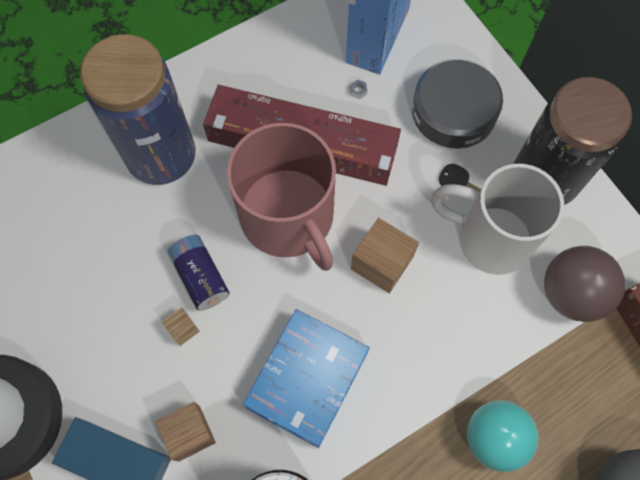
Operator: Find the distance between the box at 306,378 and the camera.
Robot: 604 mm
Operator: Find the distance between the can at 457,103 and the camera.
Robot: 685 mm
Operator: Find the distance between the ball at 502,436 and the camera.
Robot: 563 mm
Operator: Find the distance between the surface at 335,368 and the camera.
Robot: 606 mm
